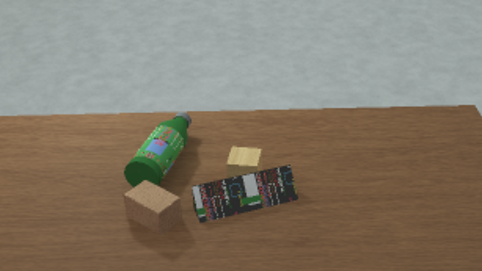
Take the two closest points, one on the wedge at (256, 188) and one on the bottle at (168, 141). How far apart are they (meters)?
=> 0.063 m.
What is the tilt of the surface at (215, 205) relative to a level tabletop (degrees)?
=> 47 deg.
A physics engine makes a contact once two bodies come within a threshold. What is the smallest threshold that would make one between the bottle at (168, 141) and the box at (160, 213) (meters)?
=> 0.019 m.
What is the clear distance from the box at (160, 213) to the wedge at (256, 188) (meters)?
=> 0.022 m.
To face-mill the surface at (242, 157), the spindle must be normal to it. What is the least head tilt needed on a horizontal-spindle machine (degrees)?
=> 88 deg.
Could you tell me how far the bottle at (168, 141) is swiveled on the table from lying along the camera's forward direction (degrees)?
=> 18 deg.
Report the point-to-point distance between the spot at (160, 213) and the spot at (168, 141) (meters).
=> 0.161 m.
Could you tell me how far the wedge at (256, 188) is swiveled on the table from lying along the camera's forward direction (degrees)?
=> 73 deg.
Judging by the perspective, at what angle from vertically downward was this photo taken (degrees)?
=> 56 deg.
